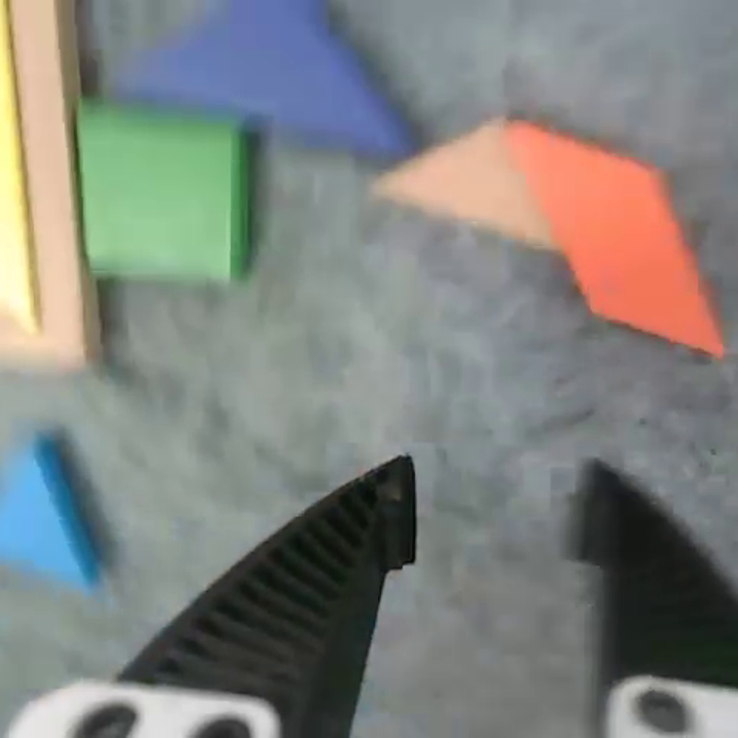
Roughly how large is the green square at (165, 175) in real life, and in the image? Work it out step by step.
Actual size: about 3.7 cm
Edges: (160, 277), (169, 111)
Size in pixels = sqrt((169 - 160)^2 + (277 - 111)^2) = 166 px
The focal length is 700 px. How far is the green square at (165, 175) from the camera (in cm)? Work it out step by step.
Depth = focal length * actual size / size in pixels = 700 * 3.7 / 166 = 15.6 cm
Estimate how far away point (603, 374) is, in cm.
18.1
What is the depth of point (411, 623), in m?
0.198
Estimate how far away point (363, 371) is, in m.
0.178
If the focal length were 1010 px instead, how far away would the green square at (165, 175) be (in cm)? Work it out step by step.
Depth = focal length * actual size / size in pixels = 1010 * 3.7 / 166 = 22.5 cm
